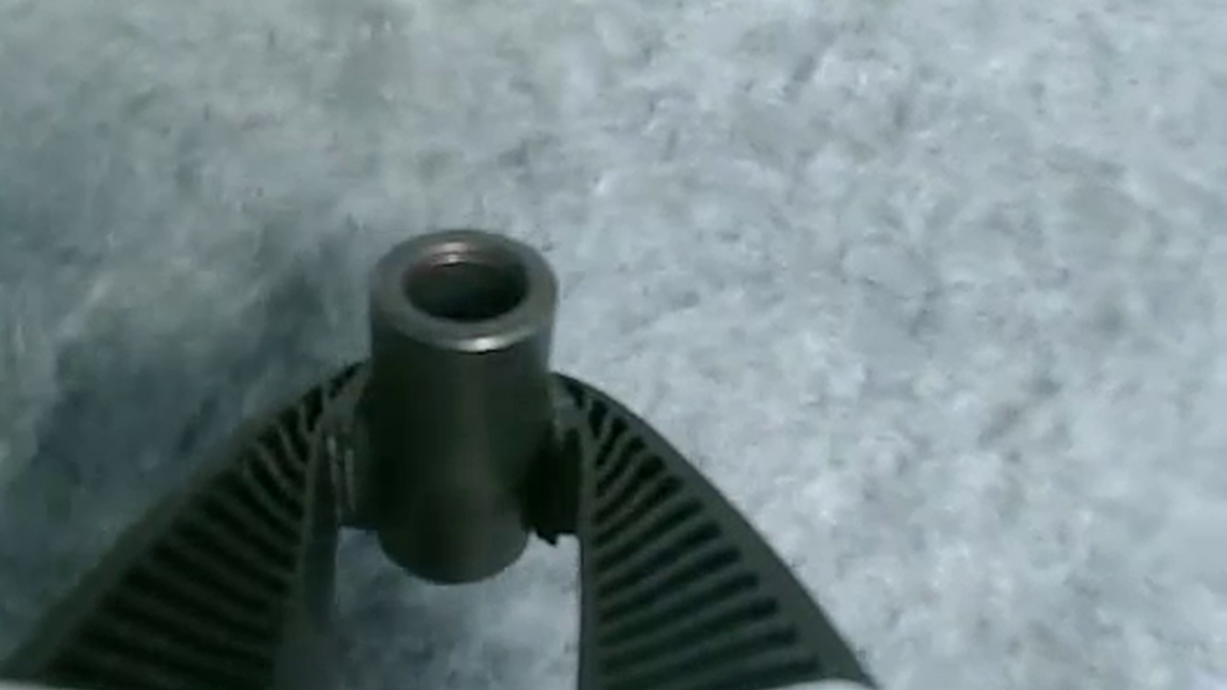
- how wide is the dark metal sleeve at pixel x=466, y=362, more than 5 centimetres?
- no
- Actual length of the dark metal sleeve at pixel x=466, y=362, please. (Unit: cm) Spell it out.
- four centimetres
